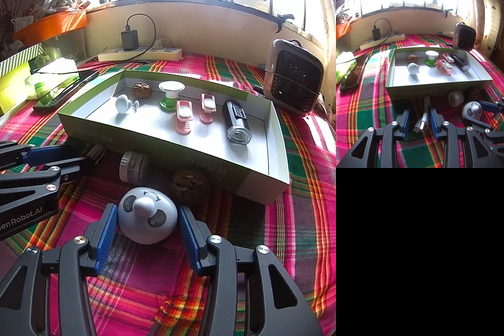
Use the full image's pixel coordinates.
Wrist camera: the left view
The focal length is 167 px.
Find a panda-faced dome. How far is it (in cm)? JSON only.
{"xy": [147, 217], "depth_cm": 10.6}
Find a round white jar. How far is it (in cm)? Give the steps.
Pixel: (133, 167)
Endpoints: (130, 184), (137, 152)
Span in the image = √((137 - 130)² + (184 - 152)²) = 33 px
Physical span ≈ 2.6 cm
Distance from the camera = focal length × physical span / span in the image = 167 × 2.6 / 33 = 13.2 cm
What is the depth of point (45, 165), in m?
0.11
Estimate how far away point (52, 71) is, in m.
0.30
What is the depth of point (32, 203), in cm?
7.3
